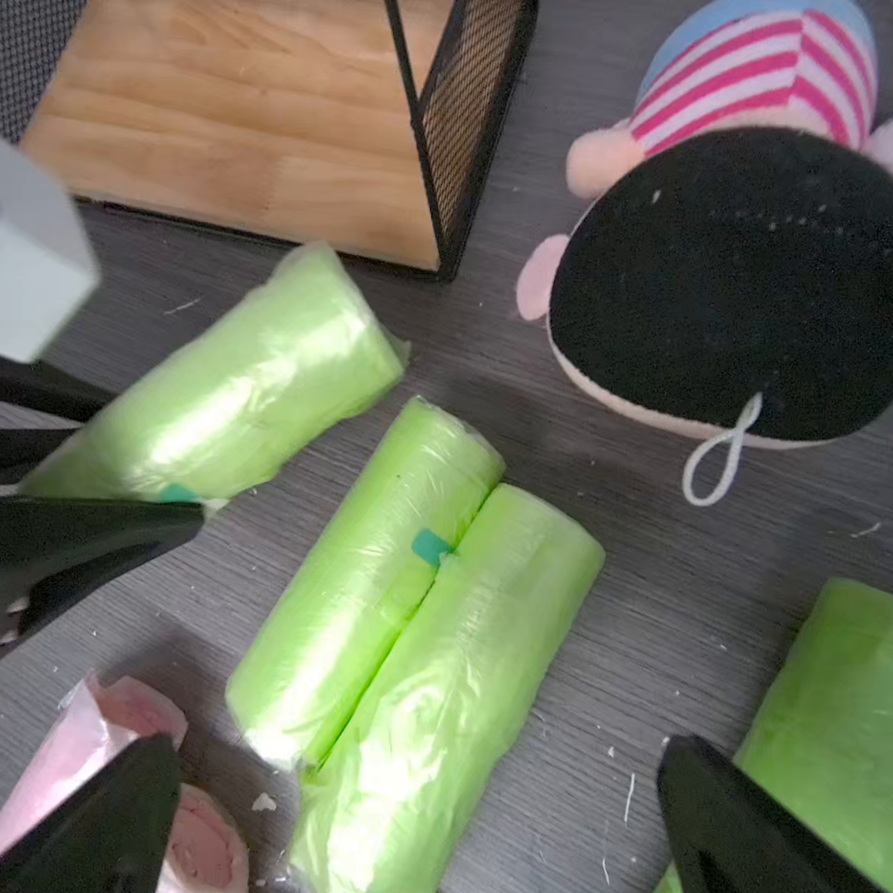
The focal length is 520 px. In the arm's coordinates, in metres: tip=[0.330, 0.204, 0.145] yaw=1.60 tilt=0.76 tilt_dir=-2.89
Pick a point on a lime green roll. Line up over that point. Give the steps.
Lime green roll: pixel (297, 360)
Going straight down, the gripper lands at: (481, 701)
Gap right in the picture ~ -0.051 m
Gap up in the picture ~ 0.099 m
Picture right, in the arm's axes = (cos(yaw), sin(yaw)) = (cos(1.60), sin(1.60)) = (-0.029, 1.000)
Picture up, in the arm's axes = (-sin(yaw), cos(yaw)) = (-1.000, -0.029)
Move = gap right * picture right + gap up * picture up = -0.051 * (-0.029, 1.000) + 0.099 * (-1.000, -0.029) = (-0.098, -0.054) m
Target = tip + move = (0.330, 0.204) + (-0.098, -0.054) = (0.232, 0.150) m
Length of the move = sqrt((-0.098)**2 + (-0.054)**2) = 0.112 m
Lined up to begin with (within 0.02 m)? 0.112 >= 0.02, so no
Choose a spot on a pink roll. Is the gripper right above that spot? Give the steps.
Pink roll: pixel (112, 714)
Going straight down, the gripper lands at: (481, 701)
Gap right in the picture ~ -0.149 m
Gap up in the picture ~ -0.011 m
Picture right, in the arm's axes = (cos(yaw), sin(yaw)) = (cos(1.60), sin(1.60)) = (-0.029, 1.000)
Picture up, in the arm's axes = (-sin(yaw), cos(yaw)) = (-1.000, -0.029)
Move = gap right * picture right + gap up * picture up = -0.149 * (-0.029, 1.000) + (-0.011) * (-1.000, -0.029) = (0.015, -0.149) m
Target = tip + move = (0.330, 0.204) + (0.015, -0.149) = (0.345, 0.055) m
Length of the move = sqrt(0.015**2 + (-0.149)**2) = 0.150 m
Lined up (within 0.02 m)? 0.150 >= 0.02, so no
